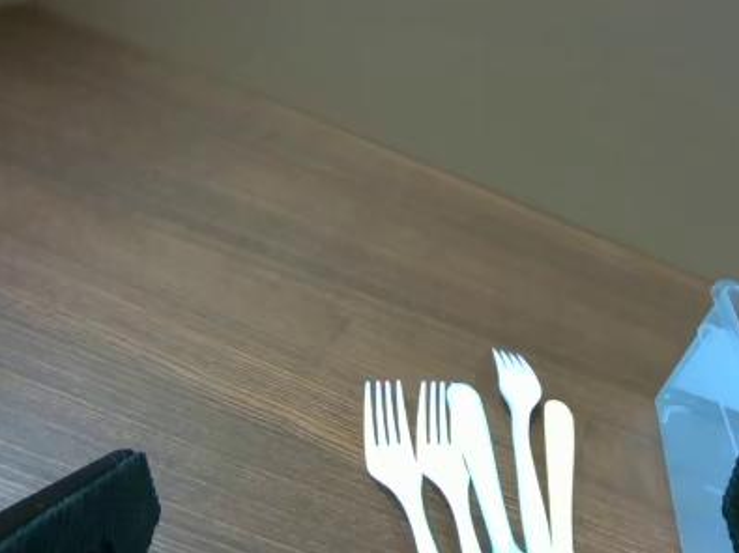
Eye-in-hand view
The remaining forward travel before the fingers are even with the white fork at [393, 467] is 6.2 inches.
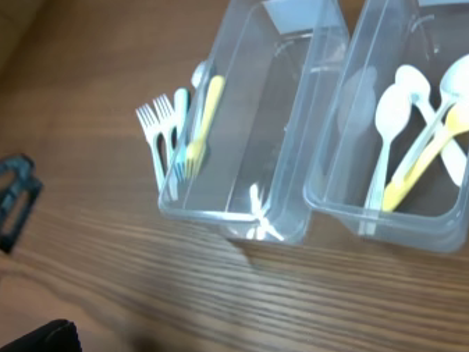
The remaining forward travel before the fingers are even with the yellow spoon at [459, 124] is 13.9 inches.
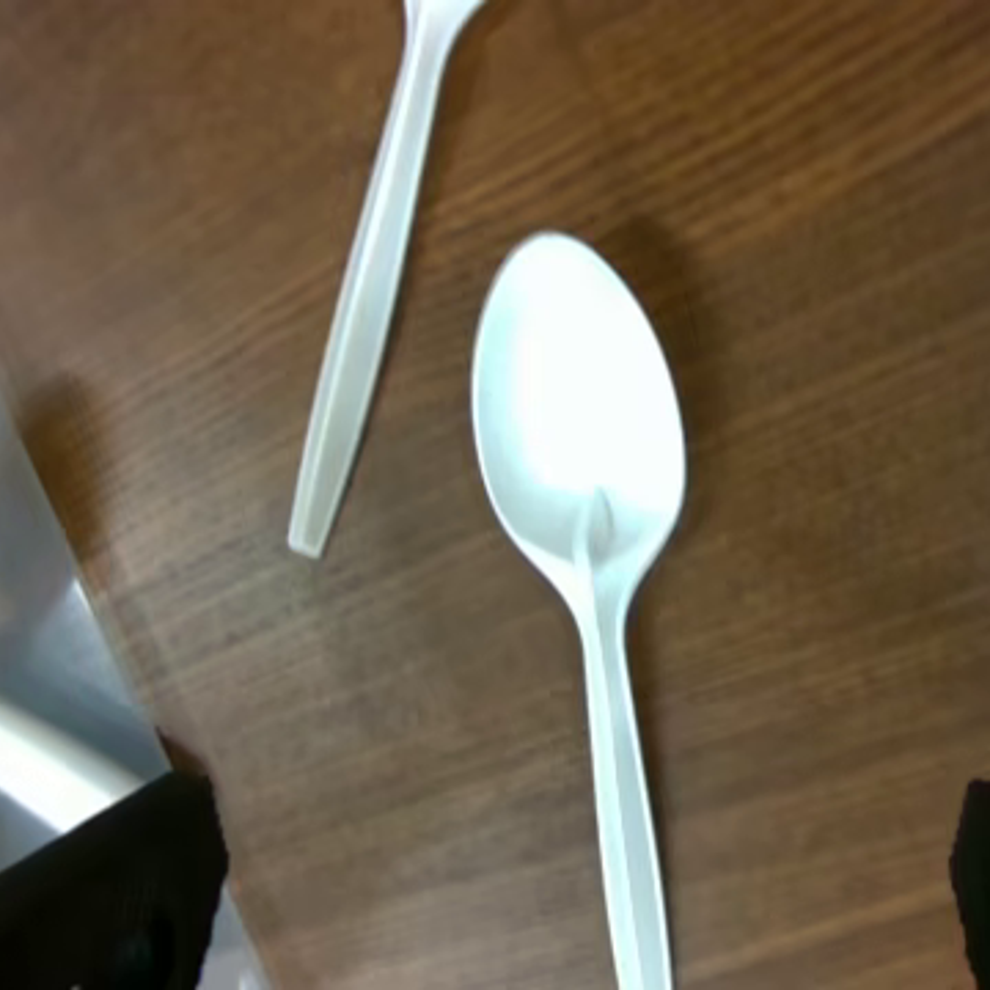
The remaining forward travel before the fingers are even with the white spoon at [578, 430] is 3.1 inches.
